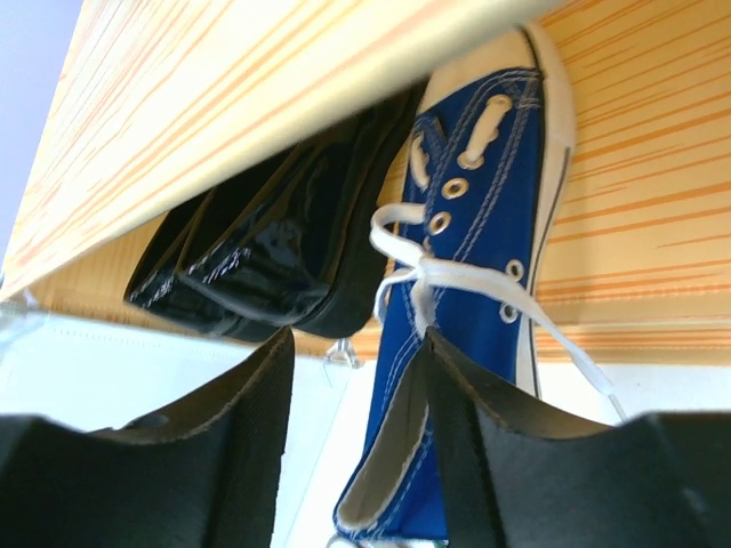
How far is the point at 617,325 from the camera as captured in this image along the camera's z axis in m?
0.177

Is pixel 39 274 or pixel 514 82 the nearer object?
pixel 39 274

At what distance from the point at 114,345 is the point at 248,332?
3.94 inches

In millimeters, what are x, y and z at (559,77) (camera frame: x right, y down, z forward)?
(90, -91, 204)

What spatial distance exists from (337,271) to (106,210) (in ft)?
0.488

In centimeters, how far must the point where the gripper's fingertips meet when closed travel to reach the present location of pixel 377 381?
4.2

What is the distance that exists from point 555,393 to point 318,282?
0.679 ft

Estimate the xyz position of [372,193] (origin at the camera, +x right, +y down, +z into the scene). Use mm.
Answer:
(6, -50, 272)

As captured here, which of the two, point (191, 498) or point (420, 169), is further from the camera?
point (420, 169)

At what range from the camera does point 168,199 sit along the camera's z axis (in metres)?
0.086

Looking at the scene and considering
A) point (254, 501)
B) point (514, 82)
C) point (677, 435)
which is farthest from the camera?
point (514, 82)

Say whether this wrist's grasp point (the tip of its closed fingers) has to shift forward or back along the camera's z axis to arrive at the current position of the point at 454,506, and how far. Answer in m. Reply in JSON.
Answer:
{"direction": "back", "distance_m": 0.048}

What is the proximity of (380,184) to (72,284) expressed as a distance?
8.68 inches

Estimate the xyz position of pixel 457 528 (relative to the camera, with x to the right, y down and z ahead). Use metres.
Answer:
(0.021, 0.056, 0.097)

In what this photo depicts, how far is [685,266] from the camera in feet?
0.536

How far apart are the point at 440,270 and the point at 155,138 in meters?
0.098

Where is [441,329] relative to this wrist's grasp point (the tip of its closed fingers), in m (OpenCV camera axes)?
(0.030, -0.001, 0.010)

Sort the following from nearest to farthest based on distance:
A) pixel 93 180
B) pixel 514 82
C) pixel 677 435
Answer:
1. pixel 677 435
2. pixel 93 180
3. pixel 514 82

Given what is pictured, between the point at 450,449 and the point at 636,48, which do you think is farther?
the point at 636,48

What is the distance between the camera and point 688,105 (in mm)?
176

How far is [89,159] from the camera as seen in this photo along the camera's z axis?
160 millimetres

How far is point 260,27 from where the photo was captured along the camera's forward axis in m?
0.073

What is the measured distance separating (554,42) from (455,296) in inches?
6.28

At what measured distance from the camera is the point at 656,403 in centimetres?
28.6

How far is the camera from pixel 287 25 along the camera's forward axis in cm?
6.5

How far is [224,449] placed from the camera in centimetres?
7.4

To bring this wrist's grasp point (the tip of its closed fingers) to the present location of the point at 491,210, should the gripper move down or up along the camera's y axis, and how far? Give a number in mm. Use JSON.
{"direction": "up", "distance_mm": 46}
